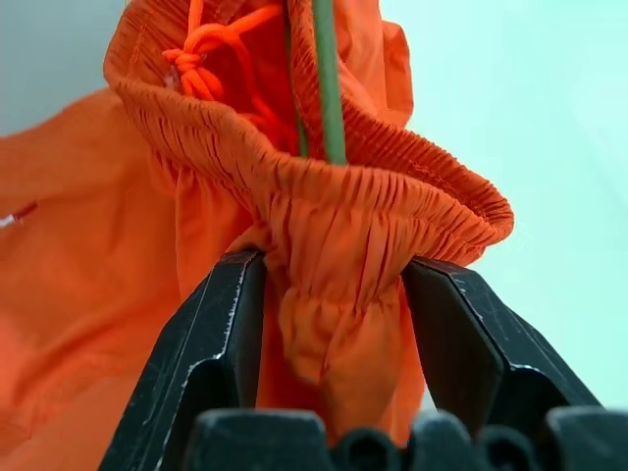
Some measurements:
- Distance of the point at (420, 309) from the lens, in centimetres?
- Measured from the camera, the point at (420, 309) is 8.9 centimetres away.
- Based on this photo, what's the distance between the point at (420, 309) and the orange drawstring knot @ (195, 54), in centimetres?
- A string stretched from the point at (420, 309) to the orange drawstring knot @ (195, 54) would measure 10.1 centimetres.
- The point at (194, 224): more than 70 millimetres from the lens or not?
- Yes
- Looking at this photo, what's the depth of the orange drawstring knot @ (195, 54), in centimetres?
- Seen from the camera, the orange drawstring knot @ (195, 54) lies at a depth of 12.1 centimetres.
